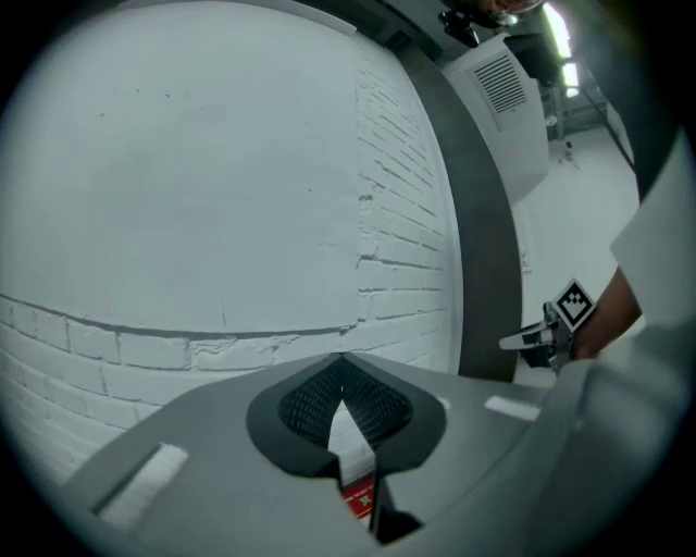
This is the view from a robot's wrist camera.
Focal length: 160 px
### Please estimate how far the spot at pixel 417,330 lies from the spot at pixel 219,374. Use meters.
0.418 m

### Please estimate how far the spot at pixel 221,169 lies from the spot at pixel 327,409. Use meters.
0.315 m

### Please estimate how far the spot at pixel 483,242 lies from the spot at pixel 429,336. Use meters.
0.406 m

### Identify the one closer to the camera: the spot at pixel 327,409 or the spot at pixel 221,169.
the spot at pixel 327,409

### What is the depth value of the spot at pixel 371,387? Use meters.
0.076 m

